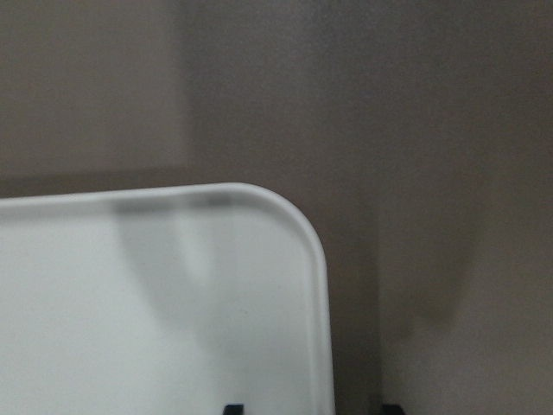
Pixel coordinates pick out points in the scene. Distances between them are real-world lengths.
[INFO] point <366, 217> / point <151, 99> distance: 9.6 cm
[INFO] point <170, 389> camera depth: 17.1 cm
[INFO] point <139, 77> to point <34, 135> dist: 5.2 cm
[INFO] lens-to-point <34, 135> distance: 16.5 cm
